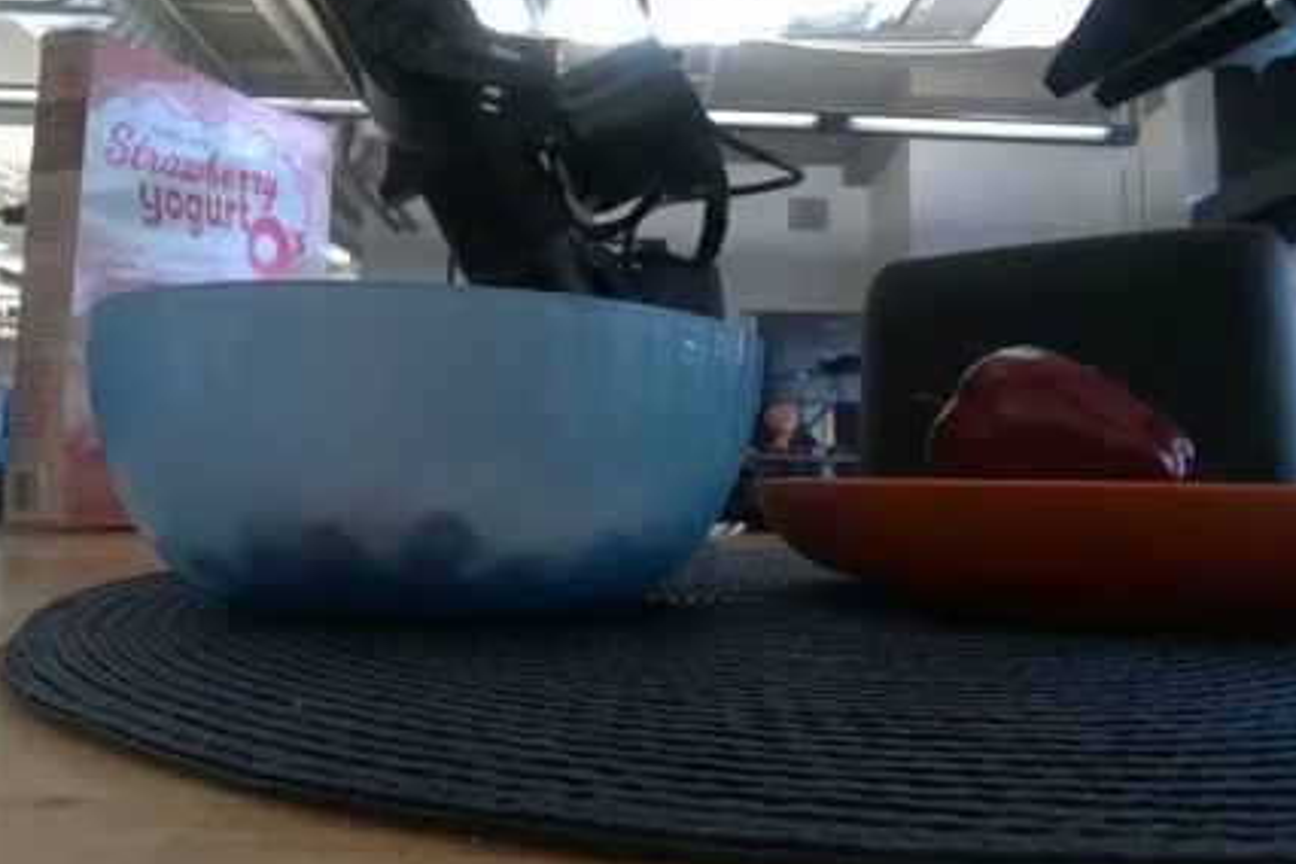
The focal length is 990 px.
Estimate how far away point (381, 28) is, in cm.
42.5
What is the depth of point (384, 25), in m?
0.425
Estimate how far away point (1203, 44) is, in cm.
43.1
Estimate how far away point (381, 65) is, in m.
0.424
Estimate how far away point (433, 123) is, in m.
0.438
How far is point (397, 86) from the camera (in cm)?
42.4
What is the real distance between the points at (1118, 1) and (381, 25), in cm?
29.3
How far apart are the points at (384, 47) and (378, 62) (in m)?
0.010
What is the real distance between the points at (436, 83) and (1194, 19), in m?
0.291
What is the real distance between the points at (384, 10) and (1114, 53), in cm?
29.4
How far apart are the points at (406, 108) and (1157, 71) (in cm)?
33.1
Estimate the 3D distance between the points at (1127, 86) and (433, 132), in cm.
31.4
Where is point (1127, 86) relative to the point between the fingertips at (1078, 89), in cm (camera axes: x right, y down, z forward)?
3.2, -0.8, 2.3
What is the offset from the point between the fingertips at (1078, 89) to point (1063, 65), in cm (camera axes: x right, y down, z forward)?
-2.3, 0.2, -3.9
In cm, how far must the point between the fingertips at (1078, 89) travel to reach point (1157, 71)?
4.7
